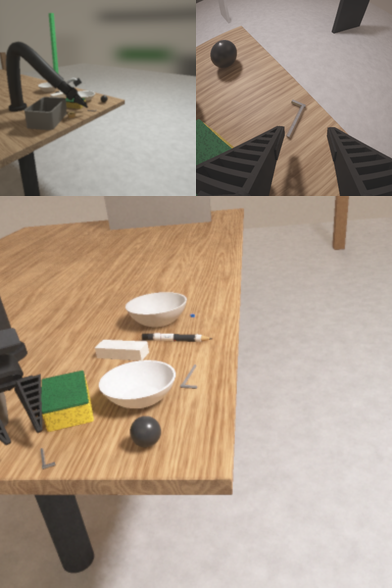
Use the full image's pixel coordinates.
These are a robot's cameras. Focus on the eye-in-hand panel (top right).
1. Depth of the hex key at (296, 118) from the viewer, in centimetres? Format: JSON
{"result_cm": 14.6}
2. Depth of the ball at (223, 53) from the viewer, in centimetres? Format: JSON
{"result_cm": 15.8}
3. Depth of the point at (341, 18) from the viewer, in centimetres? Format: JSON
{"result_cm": 127.2}
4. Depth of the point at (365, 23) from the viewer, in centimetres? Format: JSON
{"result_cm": 177.0}
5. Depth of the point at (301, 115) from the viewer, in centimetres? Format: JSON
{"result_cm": 15.3}
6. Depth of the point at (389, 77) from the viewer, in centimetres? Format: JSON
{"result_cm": 110.4}
